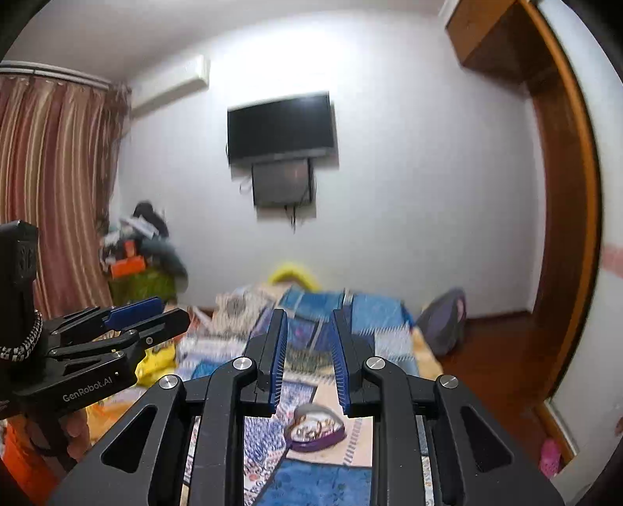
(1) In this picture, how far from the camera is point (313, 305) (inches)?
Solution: 39.2 inches
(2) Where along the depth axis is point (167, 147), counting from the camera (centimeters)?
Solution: 163.5 centimeters
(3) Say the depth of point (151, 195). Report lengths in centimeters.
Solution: 173.6 centimeters
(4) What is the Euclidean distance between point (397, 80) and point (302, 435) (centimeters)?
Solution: 190.4 centimeters
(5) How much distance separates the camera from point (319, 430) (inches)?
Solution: 12.8 inches
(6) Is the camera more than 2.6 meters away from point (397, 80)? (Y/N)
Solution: N
